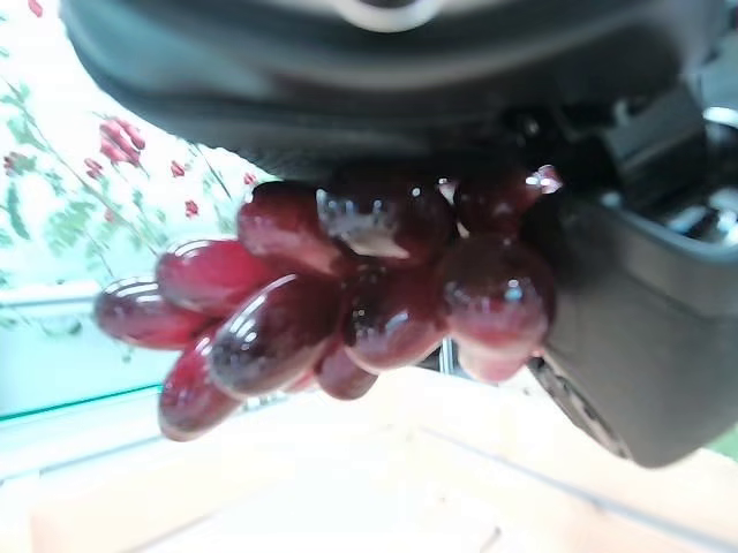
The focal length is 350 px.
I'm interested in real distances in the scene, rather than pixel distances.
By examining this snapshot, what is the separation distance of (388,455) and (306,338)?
36.1 cm

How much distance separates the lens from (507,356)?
69mm

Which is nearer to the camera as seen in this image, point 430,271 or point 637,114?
point 637,114

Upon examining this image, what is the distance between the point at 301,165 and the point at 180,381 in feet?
0.176

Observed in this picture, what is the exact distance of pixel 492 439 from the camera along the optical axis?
33.9 centimetres

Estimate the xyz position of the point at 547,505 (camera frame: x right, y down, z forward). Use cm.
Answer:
(13.9, 18.6, 30.1)

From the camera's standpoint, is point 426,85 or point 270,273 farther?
point 270,273

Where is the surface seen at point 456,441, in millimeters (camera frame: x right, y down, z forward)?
(74, 161, 368)

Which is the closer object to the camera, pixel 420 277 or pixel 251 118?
pixel 251 118

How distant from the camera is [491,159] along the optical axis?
67 millimetres

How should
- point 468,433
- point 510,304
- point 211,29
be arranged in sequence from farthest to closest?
1. point 468,433
2. point 510,304
3. point 211,29

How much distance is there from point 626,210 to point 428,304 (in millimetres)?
37

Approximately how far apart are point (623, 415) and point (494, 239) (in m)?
0.042

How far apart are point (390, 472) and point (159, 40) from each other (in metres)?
0.408

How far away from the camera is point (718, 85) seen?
6.6cm

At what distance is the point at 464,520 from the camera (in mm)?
323

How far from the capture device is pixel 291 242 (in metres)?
0.077

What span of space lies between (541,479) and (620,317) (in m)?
0.310

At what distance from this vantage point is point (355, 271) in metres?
0.082

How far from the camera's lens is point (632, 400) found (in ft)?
0.212

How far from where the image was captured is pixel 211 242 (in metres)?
0.084

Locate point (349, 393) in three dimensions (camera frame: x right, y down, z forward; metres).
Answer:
(-0.009, 0.026, 0.086)

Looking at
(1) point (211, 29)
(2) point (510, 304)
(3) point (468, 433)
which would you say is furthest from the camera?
(3) point (468, 433)
